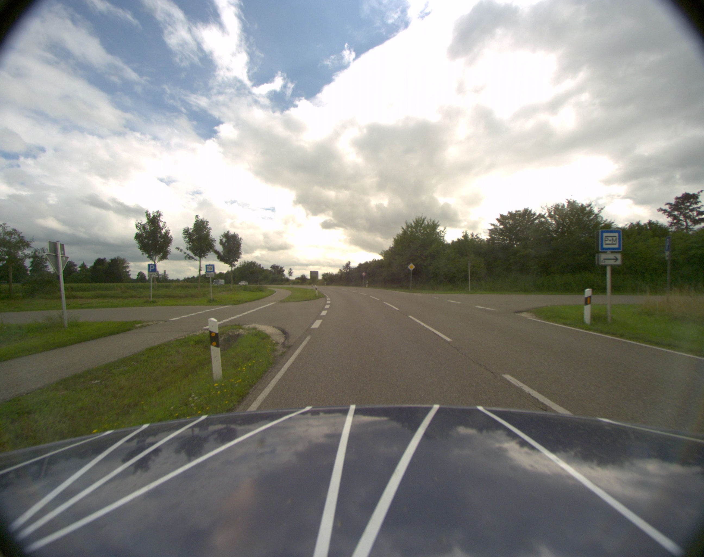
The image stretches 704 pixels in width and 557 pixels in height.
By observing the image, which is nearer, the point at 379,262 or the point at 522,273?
the point at 522,273

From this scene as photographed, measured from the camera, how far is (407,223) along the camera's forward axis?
34024mm

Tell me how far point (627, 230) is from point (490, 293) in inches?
517

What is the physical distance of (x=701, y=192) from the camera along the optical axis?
22248 millimetres

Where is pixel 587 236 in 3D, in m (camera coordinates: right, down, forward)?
(19.81, -3.75, 20.89)

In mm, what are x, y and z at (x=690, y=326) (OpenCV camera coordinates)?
(9340, 1258, 6862)

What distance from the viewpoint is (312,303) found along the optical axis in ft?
58.7

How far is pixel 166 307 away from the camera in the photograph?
1707cm

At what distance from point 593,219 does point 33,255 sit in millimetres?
44002

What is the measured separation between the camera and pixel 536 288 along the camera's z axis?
69.5ft

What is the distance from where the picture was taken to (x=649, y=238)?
1937 cm

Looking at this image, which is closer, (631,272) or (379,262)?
(631,272)

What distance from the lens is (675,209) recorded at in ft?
74.4

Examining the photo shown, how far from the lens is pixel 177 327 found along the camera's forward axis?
33.1 feet

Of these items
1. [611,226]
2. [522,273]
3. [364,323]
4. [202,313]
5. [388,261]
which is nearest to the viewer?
[364,323]

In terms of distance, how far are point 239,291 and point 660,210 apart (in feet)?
146

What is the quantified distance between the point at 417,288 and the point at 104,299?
3007 cm

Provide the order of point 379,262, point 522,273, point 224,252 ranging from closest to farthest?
point 522,273, point 224,252, point 379,262

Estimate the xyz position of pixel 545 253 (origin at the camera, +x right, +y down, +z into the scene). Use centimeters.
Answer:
(1671, -237, 2148)

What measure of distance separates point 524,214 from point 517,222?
161 cm

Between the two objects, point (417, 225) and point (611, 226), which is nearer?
point (611, 226)

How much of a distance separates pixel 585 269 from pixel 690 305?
17.9 meters

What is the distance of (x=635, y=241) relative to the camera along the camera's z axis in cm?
1946
